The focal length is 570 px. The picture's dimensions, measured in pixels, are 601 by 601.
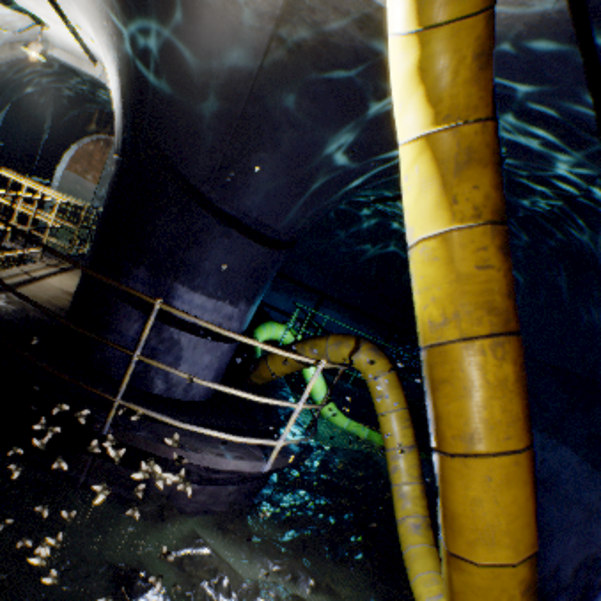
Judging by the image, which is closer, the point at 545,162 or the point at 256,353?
the point at 545,162

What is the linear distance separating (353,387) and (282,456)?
789 centimetres

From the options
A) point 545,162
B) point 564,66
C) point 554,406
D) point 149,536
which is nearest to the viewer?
point 564,66

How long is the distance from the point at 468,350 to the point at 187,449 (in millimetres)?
3358

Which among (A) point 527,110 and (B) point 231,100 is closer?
(A) point 527,110

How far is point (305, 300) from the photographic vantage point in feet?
49.5

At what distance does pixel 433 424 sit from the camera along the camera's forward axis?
109 inches

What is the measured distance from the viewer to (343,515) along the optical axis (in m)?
7.40

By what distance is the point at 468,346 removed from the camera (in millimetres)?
2653

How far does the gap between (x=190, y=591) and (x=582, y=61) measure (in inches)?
179

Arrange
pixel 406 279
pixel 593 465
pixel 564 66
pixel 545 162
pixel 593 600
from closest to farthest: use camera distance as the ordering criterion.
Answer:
1. pixel 564 66
2. pixel 593 600
3. pixel 545 162
4. pixel 593 465
5. pixel 406 279

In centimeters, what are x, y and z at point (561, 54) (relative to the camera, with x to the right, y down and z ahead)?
(151, -142, 413)

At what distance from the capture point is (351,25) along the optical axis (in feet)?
15.9

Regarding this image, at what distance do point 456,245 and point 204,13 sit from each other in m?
3.48

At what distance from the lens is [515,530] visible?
2.60 m

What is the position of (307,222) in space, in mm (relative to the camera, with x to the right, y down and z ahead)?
(26, -841, 6984)

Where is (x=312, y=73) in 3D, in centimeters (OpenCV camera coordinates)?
(4, -184, 530)

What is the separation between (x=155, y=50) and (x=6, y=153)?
43.3 feet

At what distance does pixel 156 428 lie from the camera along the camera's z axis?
5369 millimetres

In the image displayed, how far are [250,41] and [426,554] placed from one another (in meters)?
5.49

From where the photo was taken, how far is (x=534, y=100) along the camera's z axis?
4.90m

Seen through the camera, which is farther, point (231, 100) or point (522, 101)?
point (231, 100)
